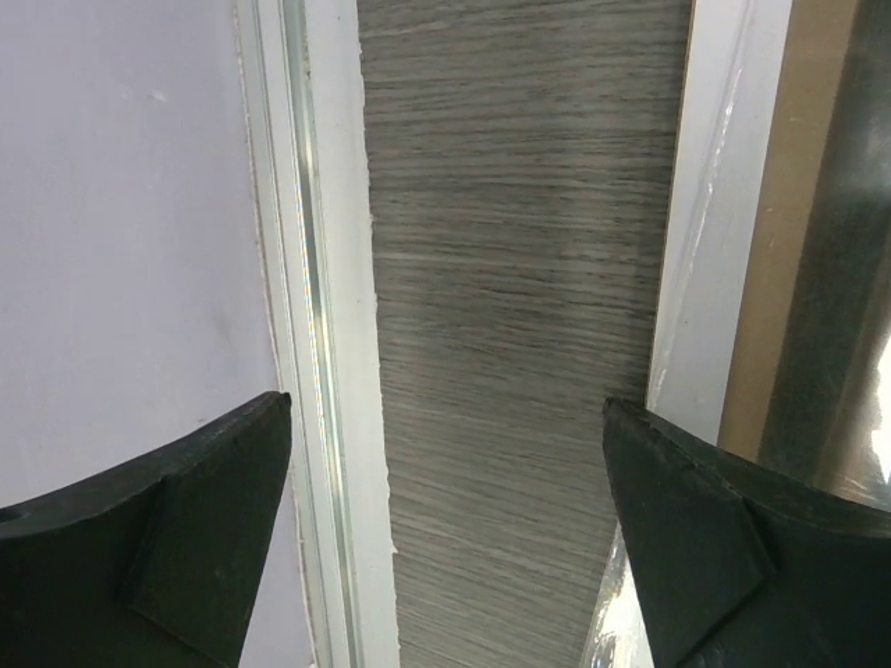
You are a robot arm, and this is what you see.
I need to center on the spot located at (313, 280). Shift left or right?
left
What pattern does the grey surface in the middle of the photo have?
Streaky wood grain
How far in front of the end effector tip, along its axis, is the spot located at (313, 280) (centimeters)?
5.9
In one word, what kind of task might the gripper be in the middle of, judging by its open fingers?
Grasping
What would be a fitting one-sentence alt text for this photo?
Two dark gripper fingers are spread over a grey wood-grain surface between white-edged panels.
